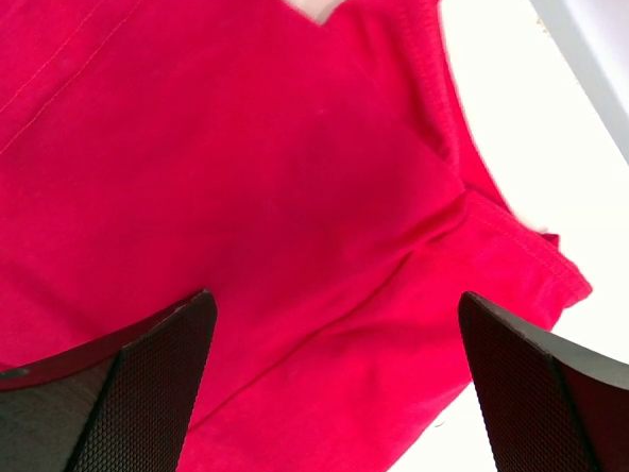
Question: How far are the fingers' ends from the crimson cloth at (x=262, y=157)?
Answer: About 6.4 centimeters

